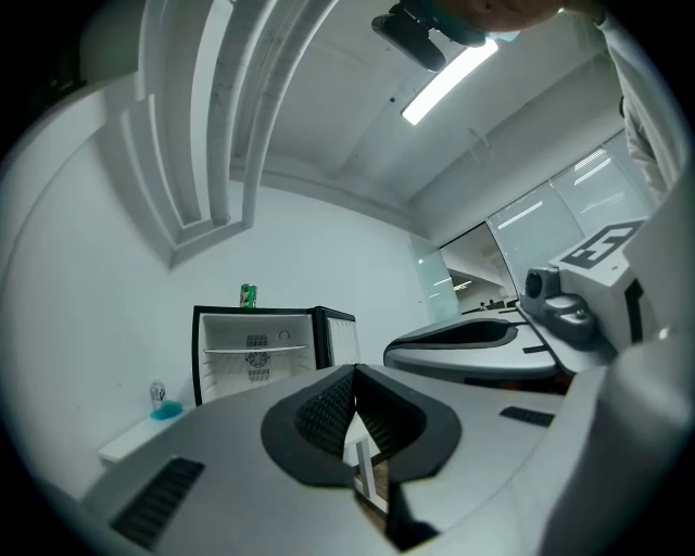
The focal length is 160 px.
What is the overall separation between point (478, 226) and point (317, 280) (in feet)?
8.277

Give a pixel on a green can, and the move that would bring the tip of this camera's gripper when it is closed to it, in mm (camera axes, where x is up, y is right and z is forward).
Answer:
(248, 297), offset (-14, -398, 483)

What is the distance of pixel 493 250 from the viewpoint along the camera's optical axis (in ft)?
6.967

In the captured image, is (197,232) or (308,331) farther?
(197,232)

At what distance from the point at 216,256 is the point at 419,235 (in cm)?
289.3

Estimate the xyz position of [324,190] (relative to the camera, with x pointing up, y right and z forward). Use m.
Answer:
(1.141, -0.290, 1.938)

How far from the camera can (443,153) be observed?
1.992m

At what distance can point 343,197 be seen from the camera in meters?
2.085

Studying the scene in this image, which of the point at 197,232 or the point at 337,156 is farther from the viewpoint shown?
the point at 337,156

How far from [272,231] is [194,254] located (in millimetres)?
636

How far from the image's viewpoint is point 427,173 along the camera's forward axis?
2349mm

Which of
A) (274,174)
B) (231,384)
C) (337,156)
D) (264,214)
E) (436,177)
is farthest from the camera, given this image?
(436,177)

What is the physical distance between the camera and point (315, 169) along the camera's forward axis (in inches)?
81.39

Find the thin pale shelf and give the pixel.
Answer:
[255, 350]

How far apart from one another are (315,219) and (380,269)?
87.8cm

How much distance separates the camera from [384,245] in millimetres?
2021

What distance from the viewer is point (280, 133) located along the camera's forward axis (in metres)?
1.584

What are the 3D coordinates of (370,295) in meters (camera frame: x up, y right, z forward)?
(-0.154, 0.231, 1.571)

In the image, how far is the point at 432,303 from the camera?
6.721 feet
